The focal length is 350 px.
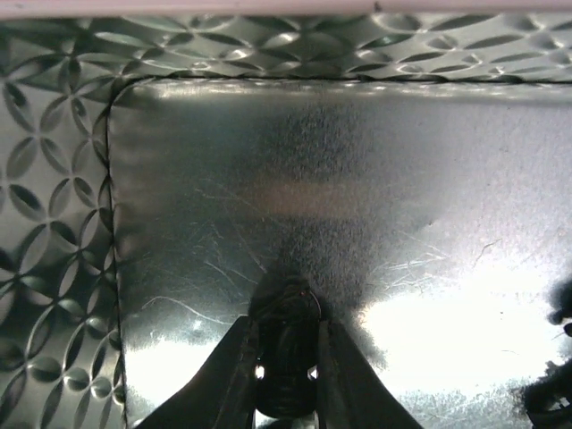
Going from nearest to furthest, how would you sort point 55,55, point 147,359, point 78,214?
point 55,55 < point 78,214 < point 147,359

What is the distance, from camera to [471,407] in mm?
100

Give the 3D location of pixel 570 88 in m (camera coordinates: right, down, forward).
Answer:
(0.067, -0.029, 0.081)

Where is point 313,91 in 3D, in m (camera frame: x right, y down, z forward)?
(0.007, -0.030, 0.086)

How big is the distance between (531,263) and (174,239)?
0.10m

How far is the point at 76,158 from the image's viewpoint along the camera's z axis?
0.08 metres

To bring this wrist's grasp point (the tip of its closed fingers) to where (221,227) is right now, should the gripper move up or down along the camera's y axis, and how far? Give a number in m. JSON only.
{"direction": "up", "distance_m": 0.029}

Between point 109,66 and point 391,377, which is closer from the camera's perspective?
point 109,66

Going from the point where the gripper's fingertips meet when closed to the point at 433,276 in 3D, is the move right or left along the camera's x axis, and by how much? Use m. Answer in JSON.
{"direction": "right", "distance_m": 0.038}

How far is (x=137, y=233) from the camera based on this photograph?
0.10 metres

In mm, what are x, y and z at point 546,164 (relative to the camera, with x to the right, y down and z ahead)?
(65, -12, 87)

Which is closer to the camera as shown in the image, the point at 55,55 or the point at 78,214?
the point at 55,55

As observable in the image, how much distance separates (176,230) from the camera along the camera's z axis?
9.5cm

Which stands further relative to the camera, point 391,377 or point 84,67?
point 391,377

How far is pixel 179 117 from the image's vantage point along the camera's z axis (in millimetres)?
89

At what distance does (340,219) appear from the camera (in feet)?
0.30

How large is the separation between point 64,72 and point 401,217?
82mm

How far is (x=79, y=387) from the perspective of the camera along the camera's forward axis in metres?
0.08

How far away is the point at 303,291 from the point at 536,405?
0.07 m

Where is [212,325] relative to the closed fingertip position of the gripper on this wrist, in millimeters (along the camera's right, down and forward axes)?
(-22, -1, 3)

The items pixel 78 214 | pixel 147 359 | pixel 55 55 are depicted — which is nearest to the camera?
pixel 55 55

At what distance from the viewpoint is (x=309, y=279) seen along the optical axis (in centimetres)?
9.5

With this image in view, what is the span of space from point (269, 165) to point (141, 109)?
0.118 feet

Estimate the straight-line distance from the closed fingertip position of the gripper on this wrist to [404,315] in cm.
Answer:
3.1

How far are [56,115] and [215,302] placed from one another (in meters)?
0.06

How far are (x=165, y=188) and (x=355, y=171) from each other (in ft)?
0.16

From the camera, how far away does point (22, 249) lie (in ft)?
0.21
